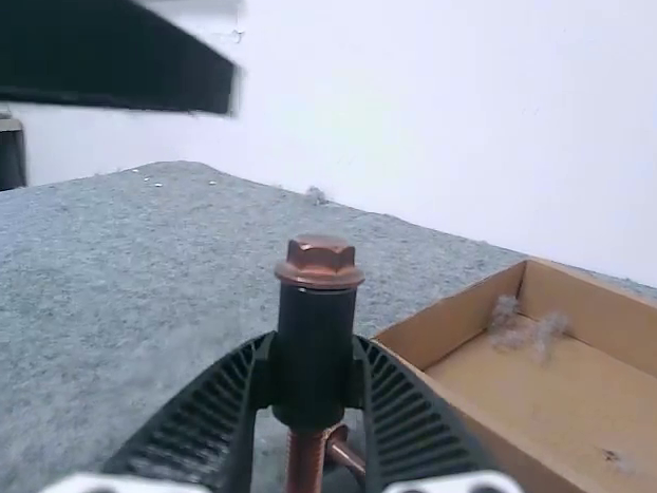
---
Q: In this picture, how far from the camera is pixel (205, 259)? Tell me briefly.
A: 39.9 cm, roughly.
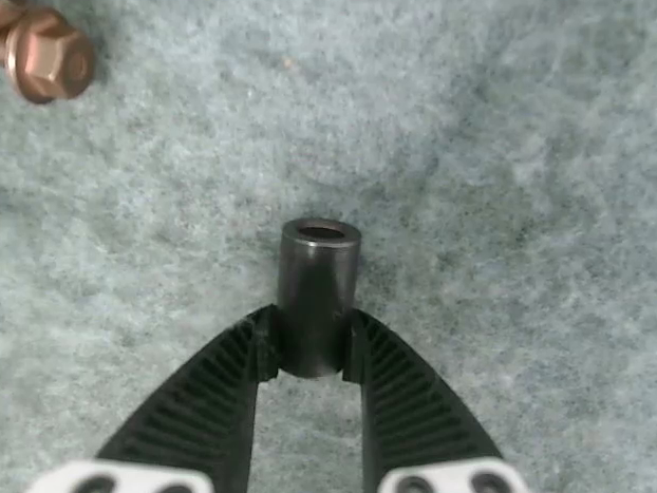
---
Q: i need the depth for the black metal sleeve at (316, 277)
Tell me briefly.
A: 10.7 cm or so.
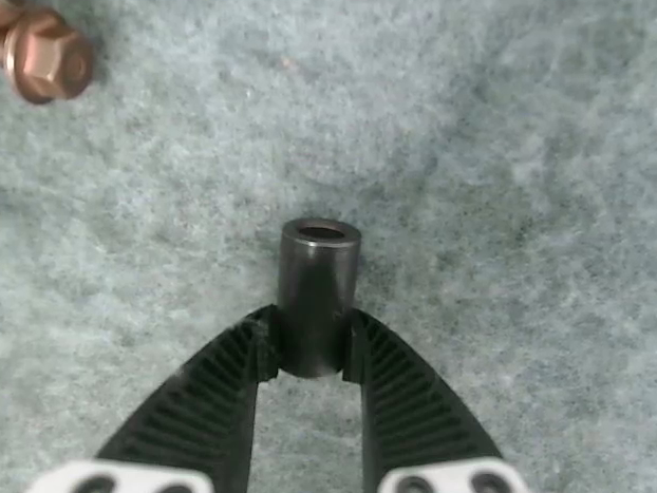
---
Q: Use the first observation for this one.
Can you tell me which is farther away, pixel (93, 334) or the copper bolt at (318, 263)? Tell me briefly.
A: Pixel (93, 334) lies farther out.
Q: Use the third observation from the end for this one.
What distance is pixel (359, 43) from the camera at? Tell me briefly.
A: Approximately 52.9 cm.
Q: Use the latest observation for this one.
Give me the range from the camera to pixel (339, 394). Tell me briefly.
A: It's roughly 13.2 cm from the lens.
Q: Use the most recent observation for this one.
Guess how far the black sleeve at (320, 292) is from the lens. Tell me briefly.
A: Close to 10.8 cm.
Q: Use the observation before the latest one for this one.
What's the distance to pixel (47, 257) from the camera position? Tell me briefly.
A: Maybe 12.5 cm.
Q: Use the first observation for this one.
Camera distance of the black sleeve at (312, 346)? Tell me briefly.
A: Roughly 11.4 cm.
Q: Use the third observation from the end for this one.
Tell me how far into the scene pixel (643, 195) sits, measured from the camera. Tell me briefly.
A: Roughly 40.9 cm from the viewpoint.
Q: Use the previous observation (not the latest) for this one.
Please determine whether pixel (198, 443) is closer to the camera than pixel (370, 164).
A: Yes
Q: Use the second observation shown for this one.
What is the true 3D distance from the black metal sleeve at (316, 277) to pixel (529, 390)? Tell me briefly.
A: Looks like 7.3 cm.
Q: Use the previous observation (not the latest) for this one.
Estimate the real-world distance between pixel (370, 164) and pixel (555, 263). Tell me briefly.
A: I'd say 5.6 cm.
